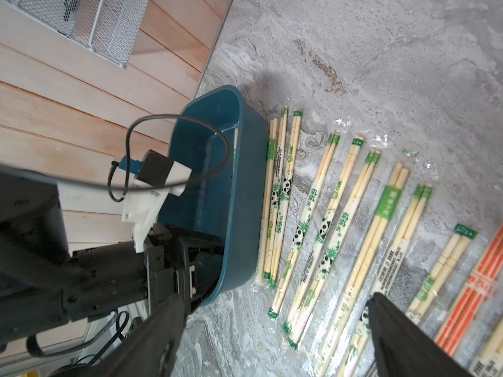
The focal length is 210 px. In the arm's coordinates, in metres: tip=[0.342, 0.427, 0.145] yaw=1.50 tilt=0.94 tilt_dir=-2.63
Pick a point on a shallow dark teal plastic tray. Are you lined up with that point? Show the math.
Shallow dark teal plastic tray: at (219, 207)
Spot straight below the gripper: (363, 279)
Offset right in the picture ~ -0.208 m
Offset up in the picture ~ 0.082 m
Picture right, in the arm's axes = (cos(yaw), sin(yaw)) = (cos(1.50), sin(1.50)) = (0.071, 0.997)
Picture up, in the arm's axes = (-sin(yaw), cos(yaw)) = (-0.997, 0.071)
Move = offset right * picture right + offset up * picture up = -0.208 * (0.071, 0.997) + 0.082 * (-0.997, 0.071) = (-0.097, -0.202) m
Goal = tip + move = (0.342, 0.427) + (-0.097, -0.202) = (0.245, 0.225) m
Distance to move = sqrt((-0.097)**2 + (-0.202)**2) = 0.224 m
Lined up (within 0.02 m)? 0.224 >= 0.02, so no
